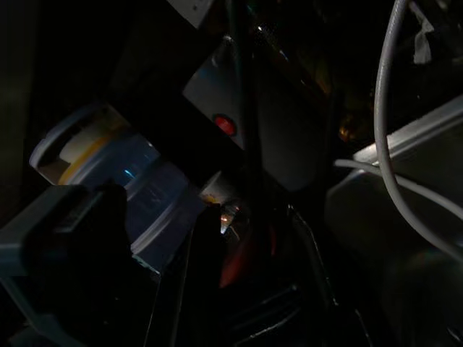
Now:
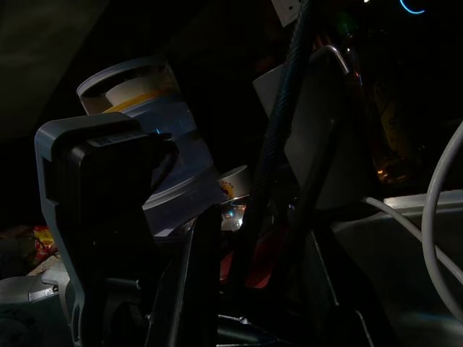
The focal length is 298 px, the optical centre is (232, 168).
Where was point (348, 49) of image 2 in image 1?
[259, 27]
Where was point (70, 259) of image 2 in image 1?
moved
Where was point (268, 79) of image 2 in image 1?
[195, 87]
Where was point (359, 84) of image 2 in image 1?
[284, 57]
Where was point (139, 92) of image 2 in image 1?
[89, 142]
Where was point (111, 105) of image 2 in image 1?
[69, 164]
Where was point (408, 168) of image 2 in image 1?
[362, 118]
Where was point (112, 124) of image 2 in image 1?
moved
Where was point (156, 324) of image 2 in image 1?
on the gripper
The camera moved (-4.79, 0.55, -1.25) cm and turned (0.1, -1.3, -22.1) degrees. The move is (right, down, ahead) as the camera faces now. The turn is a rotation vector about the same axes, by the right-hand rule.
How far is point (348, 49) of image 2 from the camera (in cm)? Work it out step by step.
Match in image 1: (259, 27)
Lens distortion: small
With the camera's turn undone = (259, 27) rotated by (-0.1, 1.3, 22.1) degrees = (317, 49)
Parallax in x = 317 - 348 = -31 px
Pixels from centre = 317 - 232 = 85 px
Depth = (focal length × move right - pixels from centre × move ahead) / parallax = (298 × (-4.79) - 85 × (-1.25)) / (-31) = (-1427.42 - (-106.25)) / (-31) = -1321.17 / (-31) = 42.6 cm
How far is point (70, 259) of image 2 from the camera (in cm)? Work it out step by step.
Match in image 1: it moved, so can't triangulate
Estimated depth ≈ 13.6 cm
